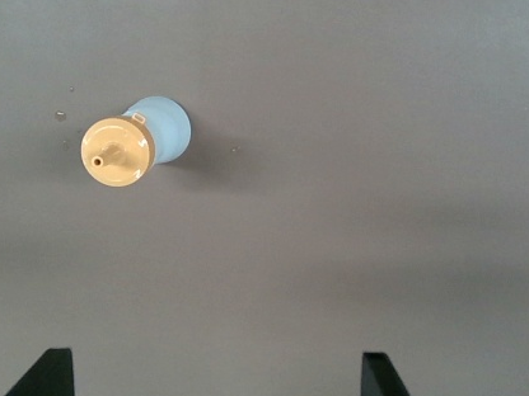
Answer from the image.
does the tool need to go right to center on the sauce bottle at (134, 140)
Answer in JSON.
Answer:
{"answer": false}
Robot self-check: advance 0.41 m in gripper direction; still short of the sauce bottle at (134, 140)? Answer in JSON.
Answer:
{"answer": false}
